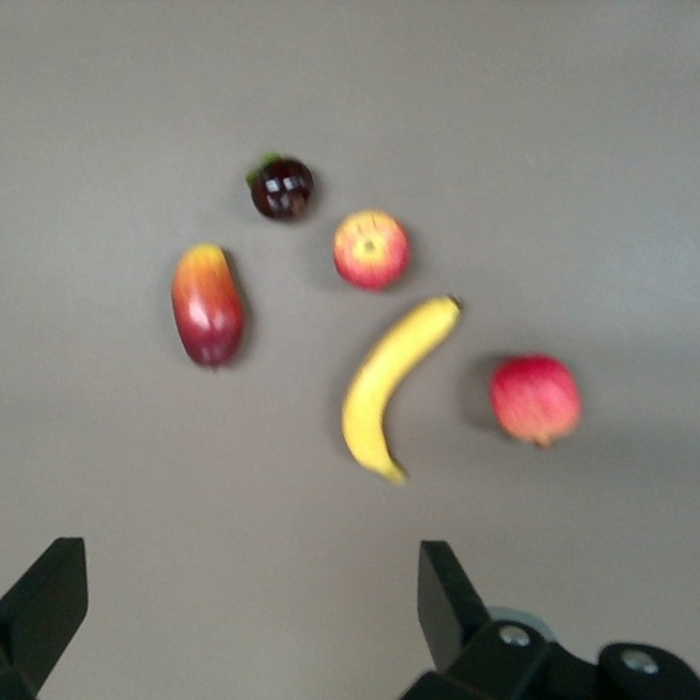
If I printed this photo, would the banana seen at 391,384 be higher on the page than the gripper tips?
yes

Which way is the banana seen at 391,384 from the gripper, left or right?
right

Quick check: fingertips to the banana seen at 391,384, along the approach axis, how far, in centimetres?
approx. 38.5 cm

